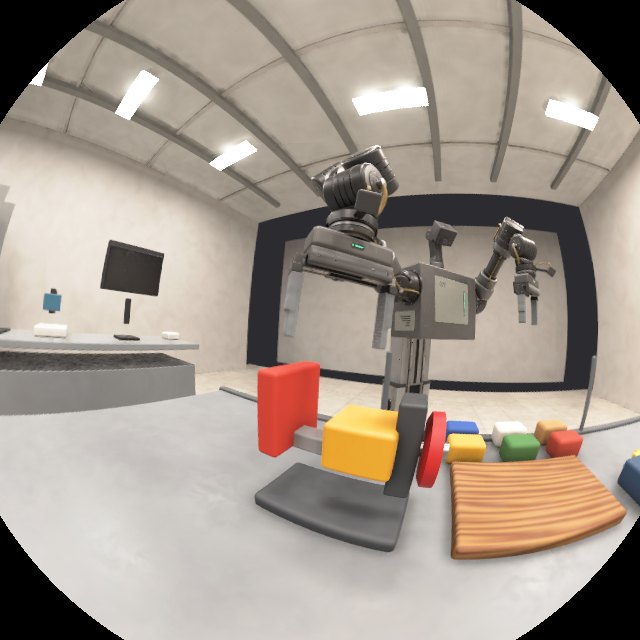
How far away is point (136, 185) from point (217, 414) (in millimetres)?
4584

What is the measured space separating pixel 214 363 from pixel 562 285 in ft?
29.606

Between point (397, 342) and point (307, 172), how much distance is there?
3.926 m

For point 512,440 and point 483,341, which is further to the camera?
point 483,341

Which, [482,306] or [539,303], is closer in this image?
[482,306]

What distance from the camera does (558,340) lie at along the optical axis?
3418 millimetres

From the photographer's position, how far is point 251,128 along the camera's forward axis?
7.527 ft

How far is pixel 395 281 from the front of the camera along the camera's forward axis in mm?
289

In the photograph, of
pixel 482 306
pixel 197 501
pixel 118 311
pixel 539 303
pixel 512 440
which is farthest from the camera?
pixel 539 303

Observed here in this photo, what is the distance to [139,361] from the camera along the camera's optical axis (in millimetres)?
1512

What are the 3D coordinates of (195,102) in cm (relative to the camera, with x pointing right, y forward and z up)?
(-166.2, 166.7, 290.3)

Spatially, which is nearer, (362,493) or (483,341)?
(362,493)

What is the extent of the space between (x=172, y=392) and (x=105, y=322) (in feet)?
8.190

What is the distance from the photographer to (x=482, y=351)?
14.652 ft

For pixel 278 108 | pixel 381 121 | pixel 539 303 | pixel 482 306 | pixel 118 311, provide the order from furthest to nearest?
pixel 539 303
pixel 118 311
pixel 381 121
pixel 278 108
pixel 482 306

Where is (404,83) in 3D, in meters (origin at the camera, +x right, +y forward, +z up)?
(0.989, 1.457, 2.769)

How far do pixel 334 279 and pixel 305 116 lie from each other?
3345 millimetres

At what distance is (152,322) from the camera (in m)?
3.345

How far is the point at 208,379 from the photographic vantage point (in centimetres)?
398.2

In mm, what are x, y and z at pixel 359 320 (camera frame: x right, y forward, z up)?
(1053, 5967, -13)

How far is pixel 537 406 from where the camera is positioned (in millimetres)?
2266

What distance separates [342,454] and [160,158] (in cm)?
487.5

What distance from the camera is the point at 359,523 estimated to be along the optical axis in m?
0.191
